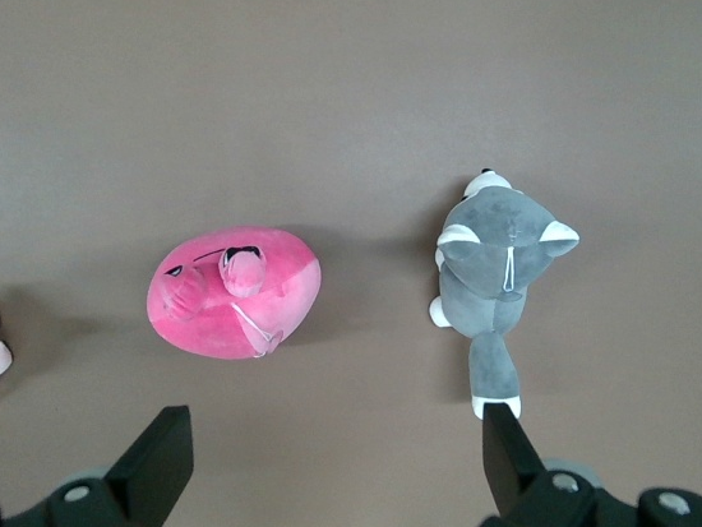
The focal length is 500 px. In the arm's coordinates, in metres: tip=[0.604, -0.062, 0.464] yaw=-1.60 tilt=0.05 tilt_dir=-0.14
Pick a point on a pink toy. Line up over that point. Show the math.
Pink toy: pixel (235, 292)
Where the gripper would land: (356, 256)
Gap right in the image: about -0.107 m
Gap up in the image: about -0.011 m
Image right, in the arm's axes = (cos(yaw), sin(yaw)) = (cos(-1.60), sin(-1.60)) = (-0.029, -1.000)
Image up, in the arm's axes = (-sin(yaw), cos(yaw)) = (1.000, -0.029)
Move = gap right * image right + gap up * image up = -0.107 * (-0.029, -1.000) + (-0.011) * (1.000, -0.029) = (-0.008, 0.107) m
Goal = tip + move = (0.604, -0.062) + (-0.008, 0.107) = (0.596, 0.045) m
Distance to move = sqrt((-0.008)^2 + 0.107^2) = 0.107 m
Lined up already (within 0.02 m)? 0.107 >= 0.02, so no
